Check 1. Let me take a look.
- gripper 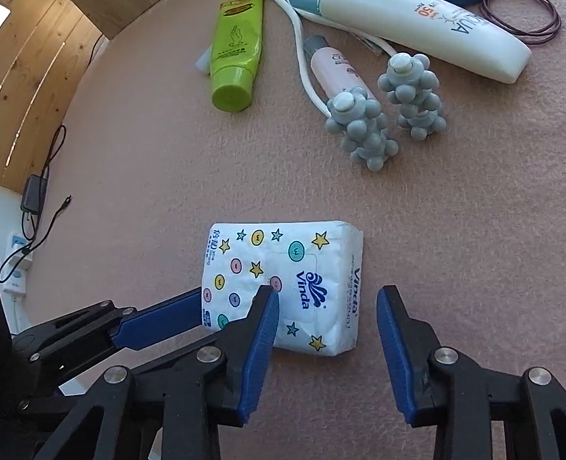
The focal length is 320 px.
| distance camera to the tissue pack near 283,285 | 129 millimetres |
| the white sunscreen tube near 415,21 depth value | 119 millimetres |
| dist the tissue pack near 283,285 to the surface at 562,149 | 137 millimetres |
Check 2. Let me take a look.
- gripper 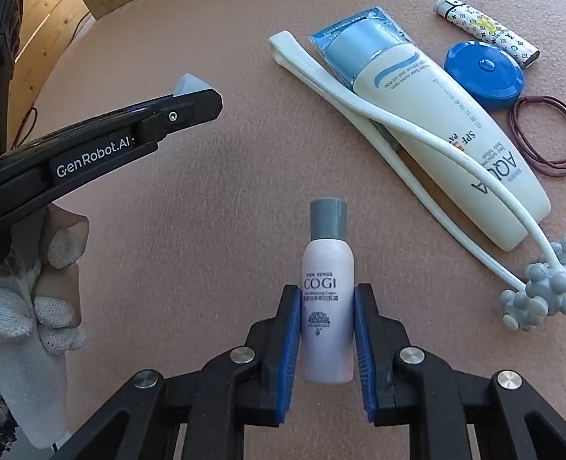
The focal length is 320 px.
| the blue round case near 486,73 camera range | 135 millimetres |
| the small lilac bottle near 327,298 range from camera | 111 millimetres |
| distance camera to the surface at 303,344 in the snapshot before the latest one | 122 millimetres |
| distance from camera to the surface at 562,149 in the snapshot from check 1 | 97 millimetres |
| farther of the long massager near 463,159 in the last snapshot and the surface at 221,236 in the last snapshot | the surface at 221,236 in the last snapshot |
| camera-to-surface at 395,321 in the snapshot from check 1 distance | 93 millimetres |
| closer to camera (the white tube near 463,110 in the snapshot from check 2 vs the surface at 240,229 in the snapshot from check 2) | the white tube near 463,110 in the snapshot from check 2 |
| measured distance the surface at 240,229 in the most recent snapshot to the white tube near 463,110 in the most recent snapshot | 135 millimetres |
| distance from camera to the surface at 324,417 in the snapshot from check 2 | 139 millimetres |
